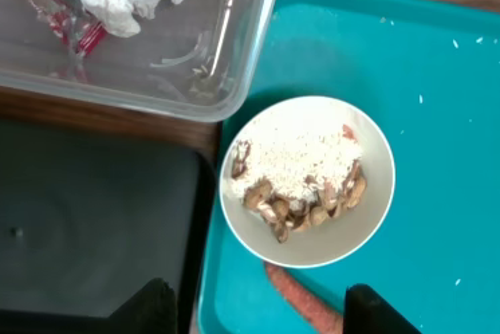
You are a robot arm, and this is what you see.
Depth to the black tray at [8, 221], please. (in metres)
~0.310 m
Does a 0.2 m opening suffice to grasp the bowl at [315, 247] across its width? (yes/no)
yes
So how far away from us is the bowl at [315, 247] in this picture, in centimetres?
~31.7 cm
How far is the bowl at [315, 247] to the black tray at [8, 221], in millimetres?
~221 mm
